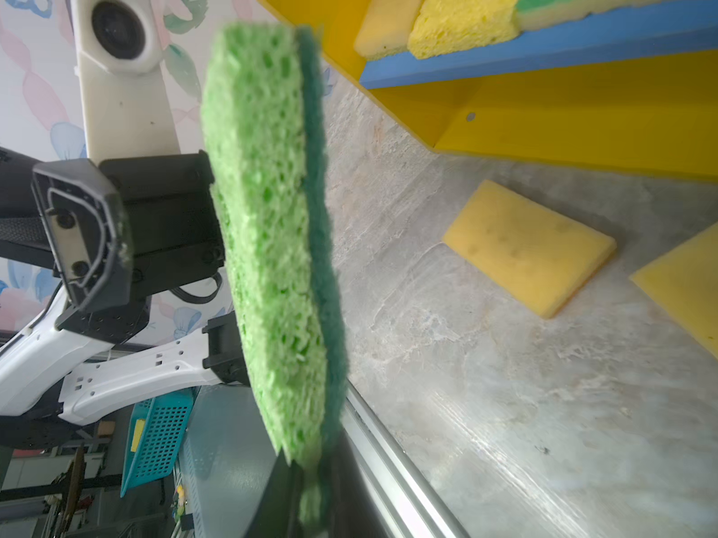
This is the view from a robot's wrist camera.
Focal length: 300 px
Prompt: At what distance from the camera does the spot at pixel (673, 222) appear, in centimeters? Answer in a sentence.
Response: The spot at pixel (673, 222) has a depth from the camera of 23.9 cm.

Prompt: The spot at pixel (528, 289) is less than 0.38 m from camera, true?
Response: Yes

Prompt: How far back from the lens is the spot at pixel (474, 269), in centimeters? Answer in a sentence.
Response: In camera coordinates, the spot at pixel (474, 269) has a depth of 32.5 cm.

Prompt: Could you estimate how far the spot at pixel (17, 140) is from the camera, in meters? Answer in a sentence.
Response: In camera coordinates, the spot at pixel (17, 140) has a depth of 0.385 m.

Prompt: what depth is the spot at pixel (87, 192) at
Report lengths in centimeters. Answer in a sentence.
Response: The depth of the spot at pixel (87, 192) is 9.0 cm.

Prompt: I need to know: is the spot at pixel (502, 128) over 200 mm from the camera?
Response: Yes

